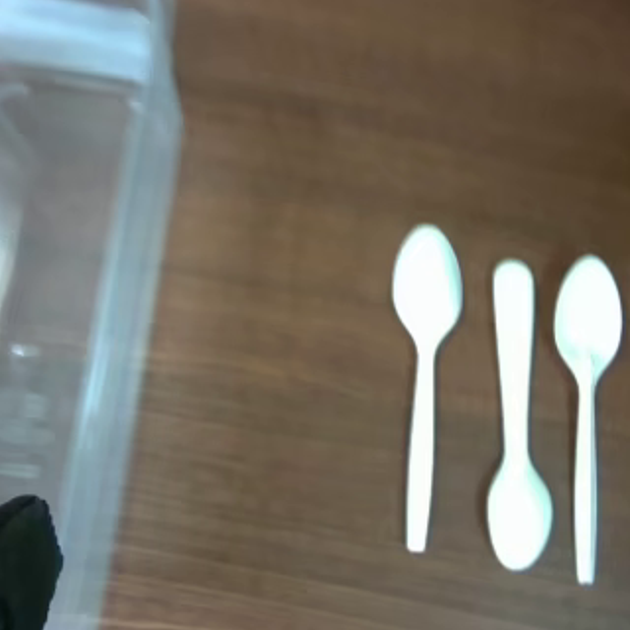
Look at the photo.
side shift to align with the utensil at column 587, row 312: Right by 11.6 cm
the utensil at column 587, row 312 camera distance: 33.7 cm
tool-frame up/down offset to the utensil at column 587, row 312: Down by 7.6 cm
